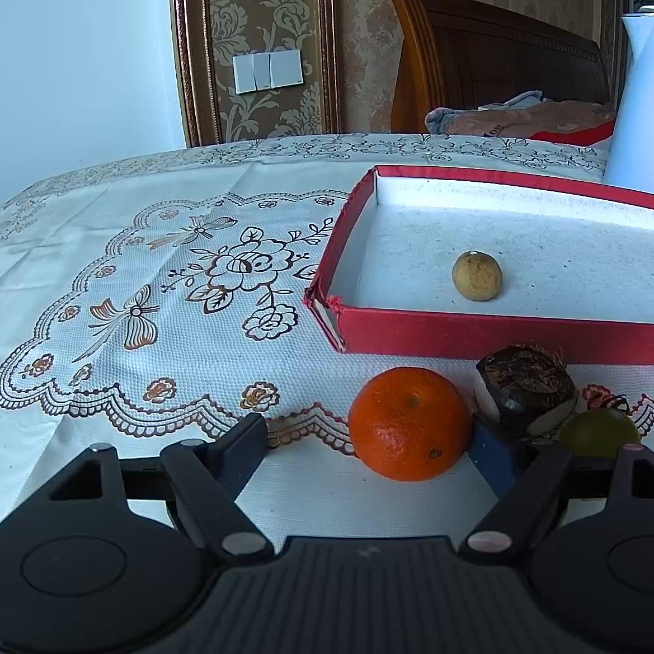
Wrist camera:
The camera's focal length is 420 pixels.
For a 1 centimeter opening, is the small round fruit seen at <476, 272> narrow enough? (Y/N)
N
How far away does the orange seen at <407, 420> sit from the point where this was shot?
13.7 centimeters
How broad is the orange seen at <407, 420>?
4.2 centimeters
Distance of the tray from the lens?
26.8 centimeters
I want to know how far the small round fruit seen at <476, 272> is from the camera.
22.2 centimeters
